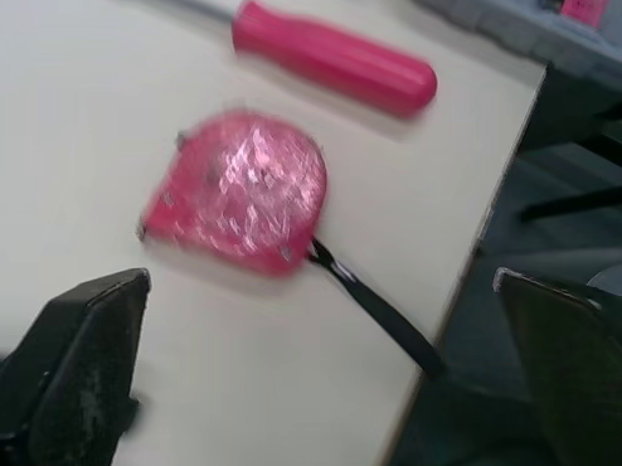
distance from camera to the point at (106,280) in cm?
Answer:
9.0
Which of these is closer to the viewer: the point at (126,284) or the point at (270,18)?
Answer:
point at (126,284)
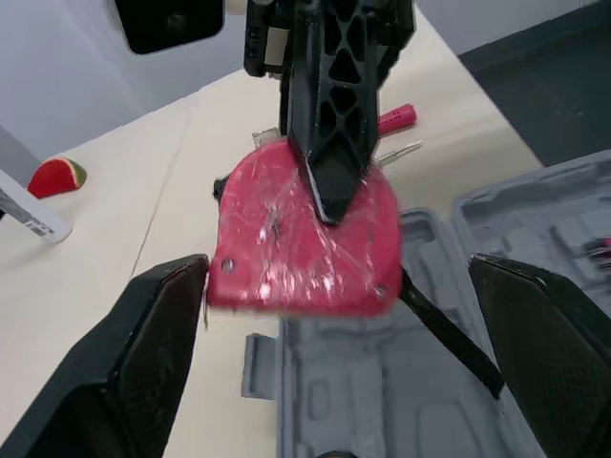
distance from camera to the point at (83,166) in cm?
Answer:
66.9
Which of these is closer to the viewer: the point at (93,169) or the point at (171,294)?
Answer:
point at (171,294)
